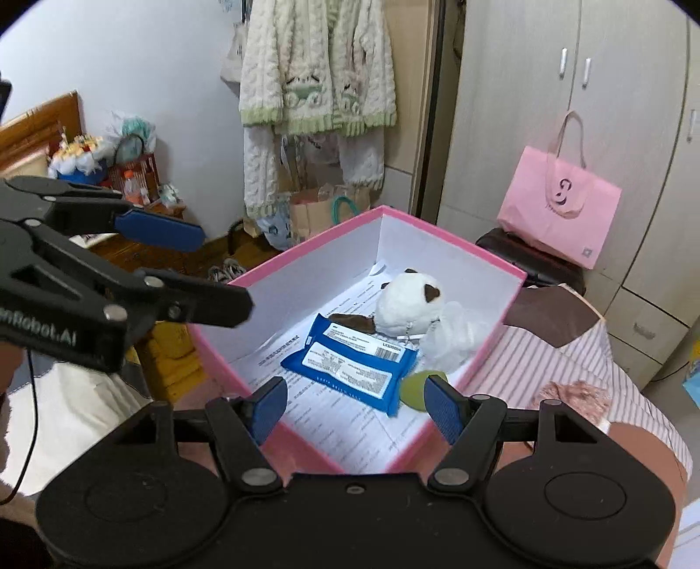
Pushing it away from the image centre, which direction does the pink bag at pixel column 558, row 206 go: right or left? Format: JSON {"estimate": "right"}
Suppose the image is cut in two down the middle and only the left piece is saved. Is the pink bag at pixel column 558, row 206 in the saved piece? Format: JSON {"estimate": "no"}
